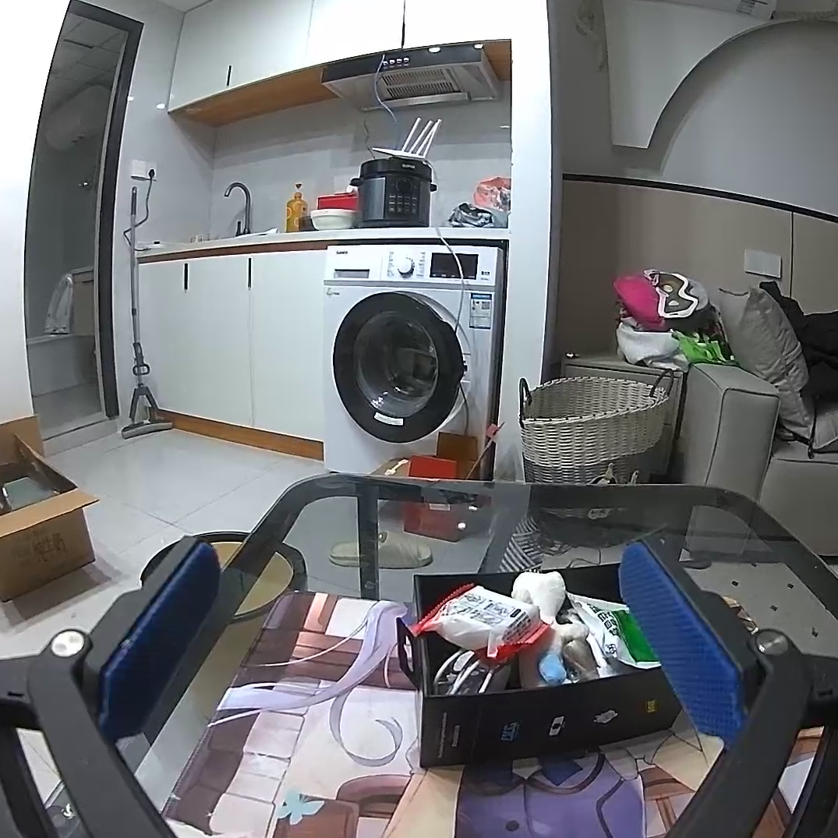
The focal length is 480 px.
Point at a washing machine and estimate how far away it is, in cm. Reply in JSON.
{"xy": [413, 358], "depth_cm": 155.9}
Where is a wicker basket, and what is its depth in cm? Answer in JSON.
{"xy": [592, 429], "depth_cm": 115.0}
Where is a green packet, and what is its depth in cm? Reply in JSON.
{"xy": [624, 635], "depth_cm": 26.5}
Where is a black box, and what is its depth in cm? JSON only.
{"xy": [549, 721], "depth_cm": 22.1}
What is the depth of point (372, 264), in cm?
150.1
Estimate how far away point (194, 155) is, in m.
2.17
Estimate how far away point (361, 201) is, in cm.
159.2
